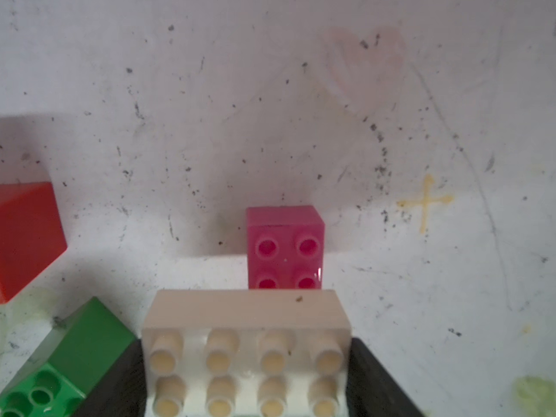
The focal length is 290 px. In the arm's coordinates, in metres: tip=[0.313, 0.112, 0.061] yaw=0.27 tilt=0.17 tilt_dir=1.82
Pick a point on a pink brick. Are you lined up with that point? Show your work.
Pink brick: pixel (284, 244)
Where the gripper would land: (248, 351)
Error right in the image ≈ 0.014 m
Error up in the image ≈ 0.021 m
Image right, in the arm's axes = (cos(yaw), sin(yaw)) = (cos(0.27), sin(0.27)) = (0.964, 0.267)
Image up, in the arm's axes = (-sin(yaw), cos(yaw)) = (-0.267, 0.964)
Move = error right * image right + error up * image up = 0.014 * (0.964, 0.267) + 0.021 * (-0.267, 0.964) = (0.008, 0.024) m
Target = tip + move = (0.313, 0.112) + (0.008, 0.024) = (0.321, 0.136) m
Length of the move = sqrt(0.008^2 + 0.024^2) = 0.025 m
Lined up (within 0.02 m)? 0.025 >= 0.02, so no
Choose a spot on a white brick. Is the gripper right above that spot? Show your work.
White brick: pixel (246, 357)
Where the gripper would land: (248, 351)
Error right in the image ≈ -0.001 m
Error up in the image ≈ 0.005 m (as if seen from straight overhead; perspective puts the point's pixel below the landing spot)
Image right, in the arm's axes = (cos(yaw), sin(yaw)) = (cos(0.27), sin(0.27)) = (0.964, 0.267)
Image up, in the arm's axes = (-sin(yaw), cos(yaw)) = (-0.267, 0.964)
Move = error right * image right + error up * image up = -0.001 * (0.964, 0.267) + 0.005 * (-0.267, 0.964) = (-0.002, 0.005) m
Target = tip + move = (0.313, 0.112) + (-0.002, 0.005) = (0.311, 0.117) m
Length of the move = sqrt((-0.002)^2 + 0.005^2) = 0.005 m
Lined up (within 0.02 m)? 0.005 < 0.02, so yes
